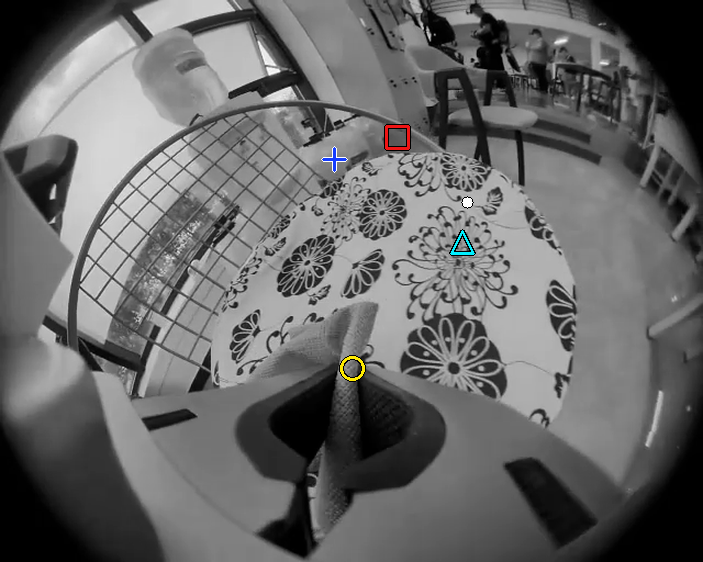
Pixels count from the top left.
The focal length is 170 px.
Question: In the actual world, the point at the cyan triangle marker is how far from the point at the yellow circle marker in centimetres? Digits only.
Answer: 17.1

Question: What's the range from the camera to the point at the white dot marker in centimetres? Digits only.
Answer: 16.4

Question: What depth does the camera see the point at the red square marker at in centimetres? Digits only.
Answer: 108.2

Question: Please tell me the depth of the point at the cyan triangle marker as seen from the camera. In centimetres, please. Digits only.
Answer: 15.9

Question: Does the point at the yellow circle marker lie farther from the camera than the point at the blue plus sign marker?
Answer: no

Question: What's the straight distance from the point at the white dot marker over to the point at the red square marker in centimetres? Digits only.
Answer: 147.2

